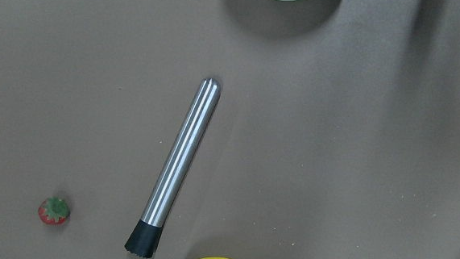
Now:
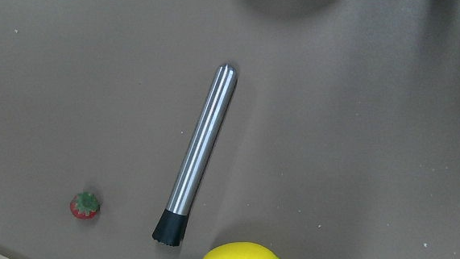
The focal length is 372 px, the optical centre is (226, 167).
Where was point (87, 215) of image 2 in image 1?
[56, 221]
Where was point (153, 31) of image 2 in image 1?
[137, 37]
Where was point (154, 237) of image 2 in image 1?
[126, 248]
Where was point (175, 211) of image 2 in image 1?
[150, 223]
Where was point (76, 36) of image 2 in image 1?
[55, 34]
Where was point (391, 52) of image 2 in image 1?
[369, 80]
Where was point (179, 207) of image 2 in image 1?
[154, 219]
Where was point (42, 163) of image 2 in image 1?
[9, 163]
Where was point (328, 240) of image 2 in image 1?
[300, 258]
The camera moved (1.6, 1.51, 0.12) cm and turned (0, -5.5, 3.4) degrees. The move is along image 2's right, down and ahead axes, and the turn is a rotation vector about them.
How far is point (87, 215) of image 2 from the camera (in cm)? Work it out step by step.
In image 1: (56, 221)
Lens distortion: small
Corrected for the turn = (56, 221) rotated by (0, 5.5, -3.4) degrees = (101, 228)
Parallax in x = 101 - 87 = 14 px
Pixels from centre = 101 - 226 = -125 px
Depth = (focal length × move right - pixels from centre × move ahead) / parallax = (372 × 1.6 - (-125) × 0.12) / 14 = (595.2 - (-15)) / 14 = 610.2 / 14 = 43.6 cm
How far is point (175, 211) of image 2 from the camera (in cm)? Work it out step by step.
In image 1: (150, 223)
Lens distortion: small
Corrected for the turn = (150, 223) rotated by (0, 5.5, -3.4) degrees = (190, 225)
Parallax in x = 190 - 175 = 15 px
Pixels from centre = 190 - 226 = -36 px
Depth = (focal length × move right - pixels from centre × move ahead) / parallax = (372 × 1.6 - (-36) × 0.12) / 15 = (595.2 - (-4.32)) / 15 = 599.52 / 15 = 40.0 cm
